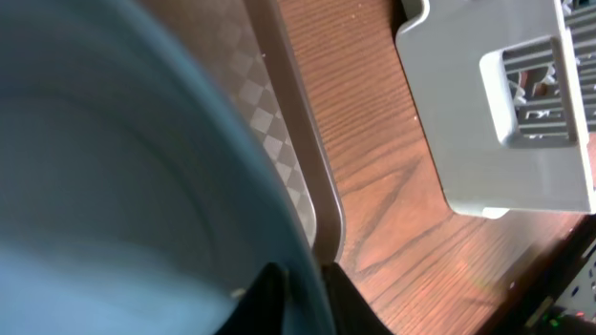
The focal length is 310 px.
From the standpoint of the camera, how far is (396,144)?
0.793ft

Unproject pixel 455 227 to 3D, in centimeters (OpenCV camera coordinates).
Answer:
(14.4, 5.5, 28.1)

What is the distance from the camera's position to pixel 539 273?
0.350 meters

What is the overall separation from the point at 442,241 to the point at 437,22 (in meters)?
0.183

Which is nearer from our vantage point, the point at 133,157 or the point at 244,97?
the point at 133,157

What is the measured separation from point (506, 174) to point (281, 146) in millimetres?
155

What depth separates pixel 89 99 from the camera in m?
0.143

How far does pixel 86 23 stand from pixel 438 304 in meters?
0.325

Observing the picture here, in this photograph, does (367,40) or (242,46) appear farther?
(367,40)

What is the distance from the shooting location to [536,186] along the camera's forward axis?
0.197 metres

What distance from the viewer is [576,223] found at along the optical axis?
38.0 cm

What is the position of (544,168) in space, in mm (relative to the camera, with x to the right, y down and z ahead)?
(152, 1, 187)

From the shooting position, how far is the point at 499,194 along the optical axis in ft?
0.725

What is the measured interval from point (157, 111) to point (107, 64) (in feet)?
0.096

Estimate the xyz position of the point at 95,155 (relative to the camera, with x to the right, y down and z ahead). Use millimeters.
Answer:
(-94, -6, 145)

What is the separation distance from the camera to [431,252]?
26.9 cm

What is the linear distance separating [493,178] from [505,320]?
201 millimetres

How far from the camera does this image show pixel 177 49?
16.3 cm

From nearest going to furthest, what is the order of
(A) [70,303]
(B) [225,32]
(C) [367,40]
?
(A) [70,303]
(B) [225,32]
(C) [367,40]

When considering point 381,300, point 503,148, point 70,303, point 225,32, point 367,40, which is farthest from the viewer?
point 381,300

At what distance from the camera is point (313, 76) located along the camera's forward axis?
20.7cm

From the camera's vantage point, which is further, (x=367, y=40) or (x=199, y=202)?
(x=367, y=40)

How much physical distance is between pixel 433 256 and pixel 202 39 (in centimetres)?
24.8
